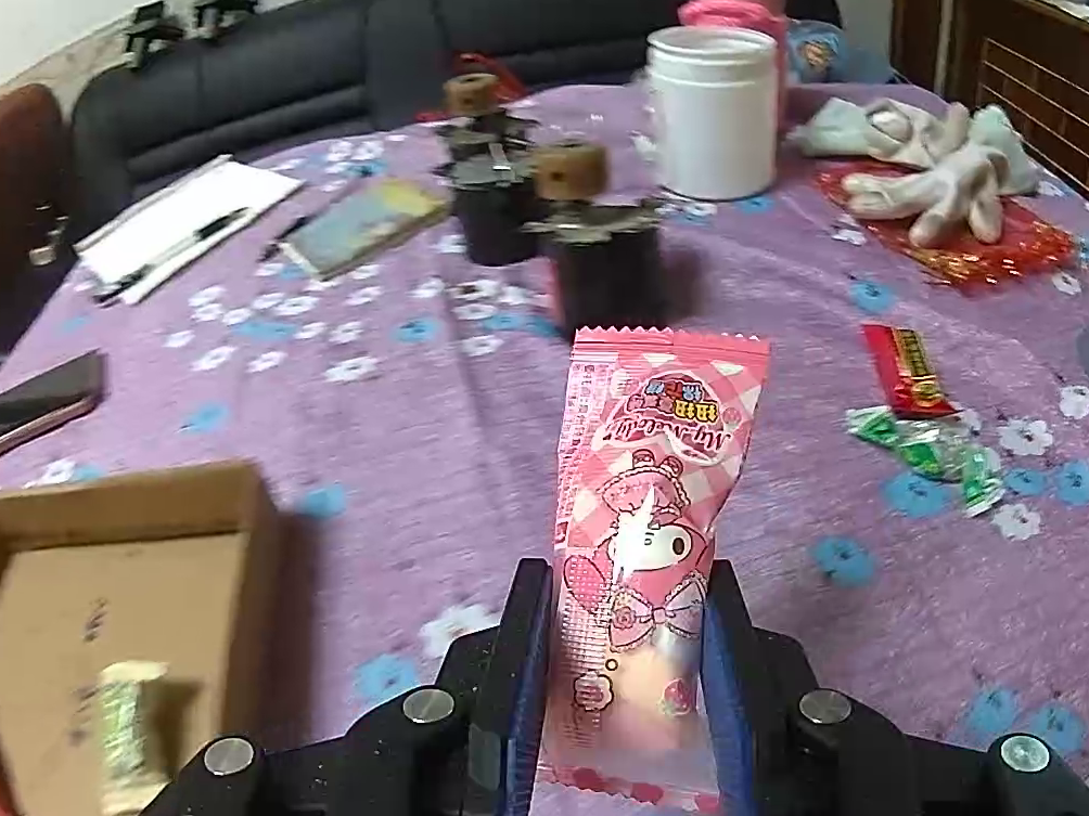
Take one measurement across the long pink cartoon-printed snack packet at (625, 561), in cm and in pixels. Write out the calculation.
Real size ≈ 2.7 cm
Endpoints: (553, 553), (712, 572)
Size in the image = sqrt((712 - 553)^2 + (572 - 553)^2) = 160 px
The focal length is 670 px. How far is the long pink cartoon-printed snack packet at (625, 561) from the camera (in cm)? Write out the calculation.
Distance = focal length * real size / size in the image = 670 * 2.7 / 160 = 11.3 cm
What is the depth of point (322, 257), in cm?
41.1
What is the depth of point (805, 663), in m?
0.089
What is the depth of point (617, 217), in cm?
30.7
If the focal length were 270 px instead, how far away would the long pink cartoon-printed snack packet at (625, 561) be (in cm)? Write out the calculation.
Distance = focal length * real size / size in the image = 270 * 2.7 / 160 = 4.6 cm
